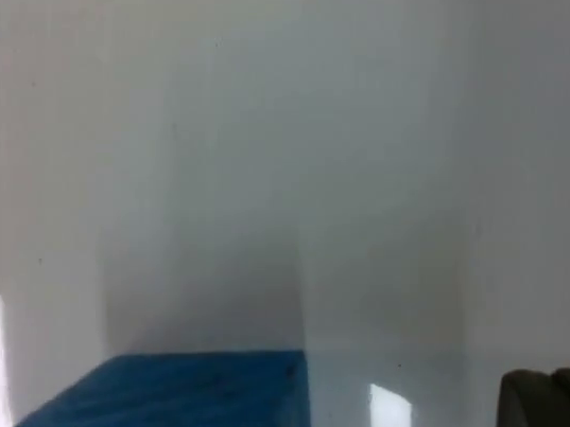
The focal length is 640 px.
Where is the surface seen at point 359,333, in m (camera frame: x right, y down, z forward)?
(0.018, 0.029, 0.154)

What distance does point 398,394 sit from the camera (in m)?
0.153

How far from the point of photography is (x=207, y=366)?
0.149 m

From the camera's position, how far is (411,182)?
0.151 metres

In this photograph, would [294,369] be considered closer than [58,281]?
Yes

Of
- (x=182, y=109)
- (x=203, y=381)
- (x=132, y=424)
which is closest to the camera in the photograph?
(x=132, y=424)

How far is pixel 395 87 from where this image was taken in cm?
15.1

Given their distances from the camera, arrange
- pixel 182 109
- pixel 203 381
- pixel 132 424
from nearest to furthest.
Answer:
pixel 132 424, pixel 203 381, pixel 182 109

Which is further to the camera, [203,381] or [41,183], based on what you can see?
[41,183]

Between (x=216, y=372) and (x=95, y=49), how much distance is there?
8.4cm

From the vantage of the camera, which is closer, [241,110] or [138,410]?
[138,410]

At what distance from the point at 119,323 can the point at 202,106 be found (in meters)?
0.059

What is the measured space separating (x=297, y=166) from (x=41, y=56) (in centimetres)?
7.0

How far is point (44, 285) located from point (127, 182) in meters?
0.035

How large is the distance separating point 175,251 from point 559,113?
9.5 centimetres

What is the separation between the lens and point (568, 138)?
14.5 cm

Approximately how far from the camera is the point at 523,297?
0.484 feet

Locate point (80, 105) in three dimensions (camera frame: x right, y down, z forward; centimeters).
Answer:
(-5.1, -2.7, 16.4)

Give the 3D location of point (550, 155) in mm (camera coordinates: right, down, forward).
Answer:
(59, -13, 146)

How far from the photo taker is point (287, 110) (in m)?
0.155

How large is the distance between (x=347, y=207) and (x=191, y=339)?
51mm

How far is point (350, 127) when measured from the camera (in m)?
0.153

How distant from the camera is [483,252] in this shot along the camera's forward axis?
0.488 feet
